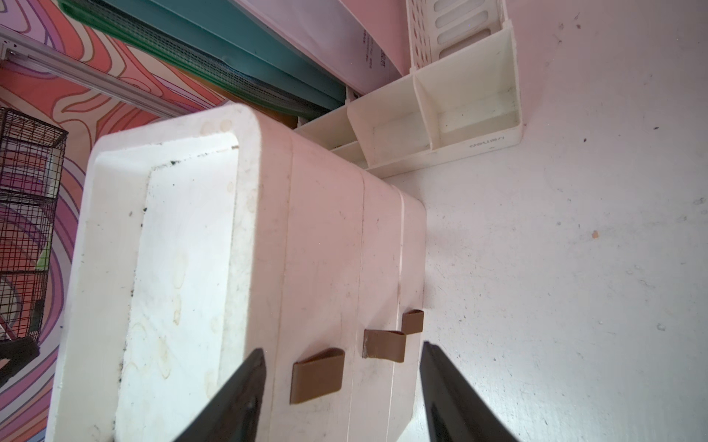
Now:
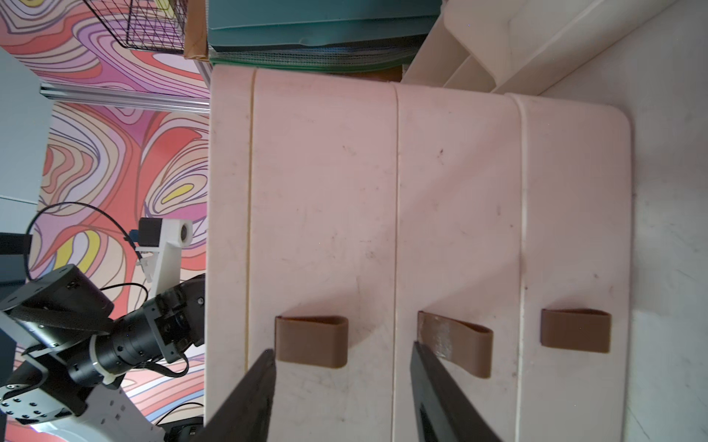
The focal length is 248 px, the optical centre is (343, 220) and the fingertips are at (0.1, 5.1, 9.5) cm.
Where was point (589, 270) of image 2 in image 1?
[415, 288]
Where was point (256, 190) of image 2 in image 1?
[290, 247]
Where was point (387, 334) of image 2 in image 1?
[351, 352]
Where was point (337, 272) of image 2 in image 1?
[331, 312]
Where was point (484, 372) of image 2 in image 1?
[401, 359]
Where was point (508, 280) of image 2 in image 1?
[394, 299]
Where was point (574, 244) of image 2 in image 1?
[412, 277]
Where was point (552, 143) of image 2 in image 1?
[409, 223]
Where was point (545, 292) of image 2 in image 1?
[404, 303]
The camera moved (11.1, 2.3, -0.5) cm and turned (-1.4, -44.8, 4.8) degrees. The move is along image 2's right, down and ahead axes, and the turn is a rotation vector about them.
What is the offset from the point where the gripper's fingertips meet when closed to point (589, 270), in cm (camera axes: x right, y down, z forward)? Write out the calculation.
In image 1: (415, 288)
Lens distortion: small
With the camera's turn undone = (415, 288) rotated by (1.4, 44.8, -4.8) degrees = (803, 319)
Disparity in x = 803 - 589 = 214 px
Pixels from centre = 803 - 343 = 460 px
Depth = (focal length · move right - pixels from centre · move ahead) / disparity = (248 · 11.1 - 460 · (-0.5)) / 214 = (2752.8 - (-230)) / 214 = 2982.8 / 214 = 13.9 cm
Right of the camera ≈ 13.9 cm
Down from the camera ≈ 2.6 cm
Offset = (right, down, depth) - fingertips = (13.9, 2.6, 13.9) - (0.1, 5.1, 9.5) = (13.8, -2.5, 4.4) cm
Between the fingers? no
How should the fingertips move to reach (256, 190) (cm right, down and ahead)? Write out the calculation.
In image 1: (290, 247)
Lens distortion: small
With the camera's turn undone = (290, 247) rotated by (1.4, 44.8, -4.8) degrees = (505, 240)
Disparity in x = 505 - 256 = 249 px
Pixels from centre = 505 - 343 = 162 px
Depth = (focal length · move right - pixels from centre · move ahead) / disparity = (248 · 11.1 - 162 · (-0.5)) / 249 = (2752.8 - (-81)) / 249 = 2833.8 / 249 = 11.4 cm
Right of the camera = (x - centre x) · depth / focal length = (256 - 343) · 11.4 / 248 = -4.0 cm
Down from the camera = (y - centre y) · depth / focal length = (190 - 220) · 11.4 / 248 = -1.4 cm
Offset = (right, down, depth) - fingertips = (-4.0, -1.4, 11.4) - (0.1, 5.1, 9.5) = (-4.1, -6.5, 1.9) cm
Between the fingers? no
